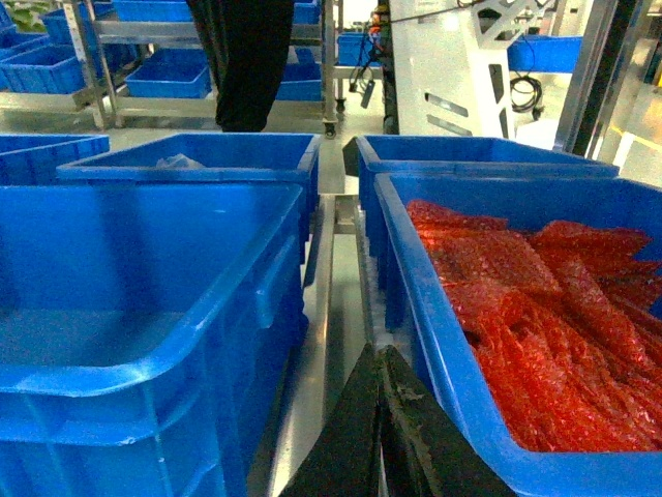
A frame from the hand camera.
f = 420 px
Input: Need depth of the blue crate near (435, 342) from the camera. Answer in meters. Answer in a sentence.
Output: The blue crate near (435, 342) sits 0.191 meters from the camera.
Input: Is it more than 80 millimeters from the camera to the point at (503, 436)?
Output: yes
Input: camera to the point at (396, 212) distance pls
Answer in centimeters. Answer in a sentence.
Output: From where the picture was taken, the point at (396, 212) is about 39.8 centimeters away.
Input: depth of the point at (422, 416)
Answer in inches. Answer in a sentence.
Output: The camera sees the point at (422, 416) at a depth of 2.9 inches.
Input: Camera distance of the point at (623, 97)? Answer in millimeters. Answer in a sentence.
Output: The point at (623, 97) appears at a camera distance of 773 millimeters.
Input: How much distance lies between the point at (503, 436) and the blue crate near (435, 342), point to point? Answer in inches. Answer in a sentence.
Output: The distance of the point at (503, 436) from the blue crate near (435, 342) is about 2.2 inches.
